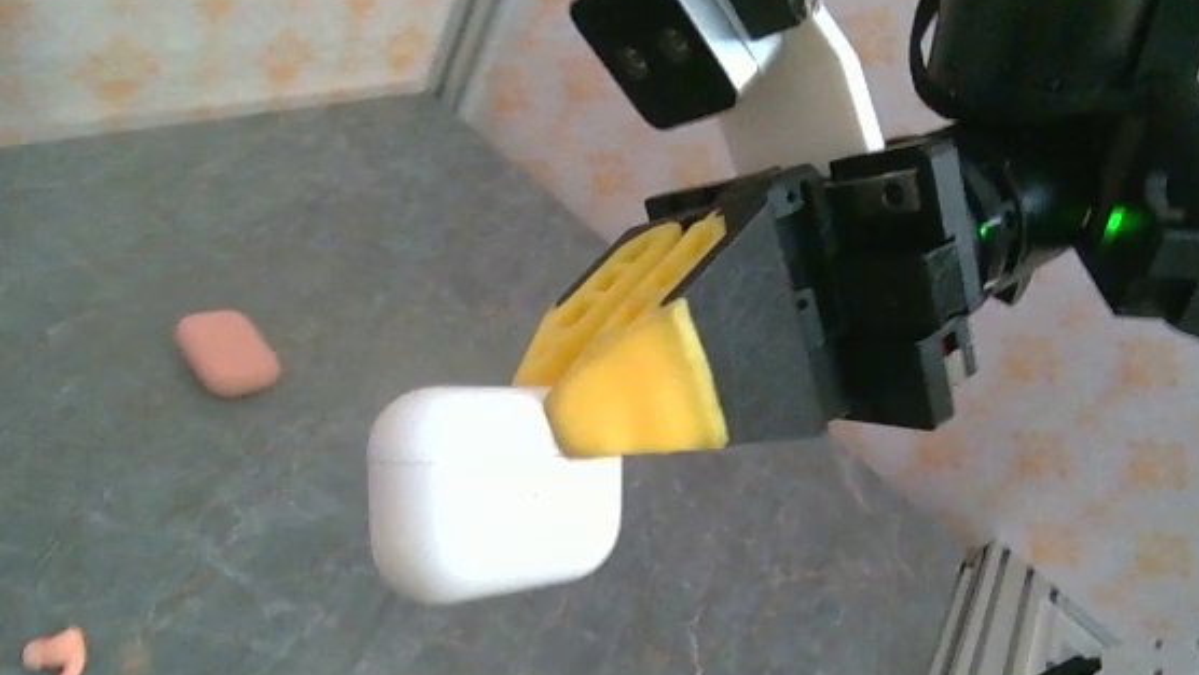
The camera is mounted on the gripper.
In this image, is the white pebble-like charging case narrower than 100 mm?
Yes

